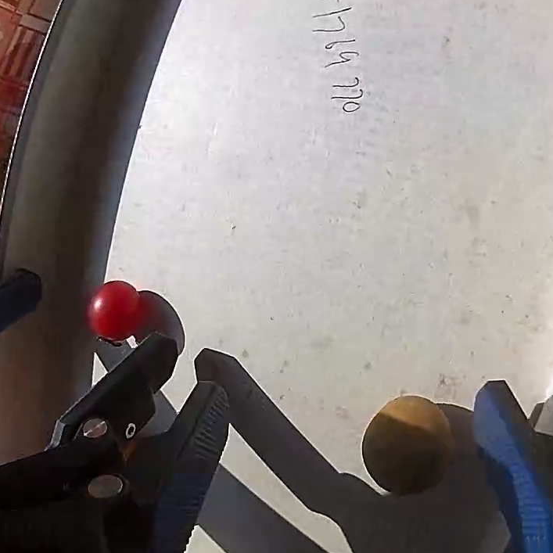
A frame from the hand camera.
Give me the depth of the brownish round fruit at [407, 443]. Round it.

12 centimetres.

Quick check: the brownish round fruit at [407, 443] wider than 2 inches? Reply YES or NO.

NO.

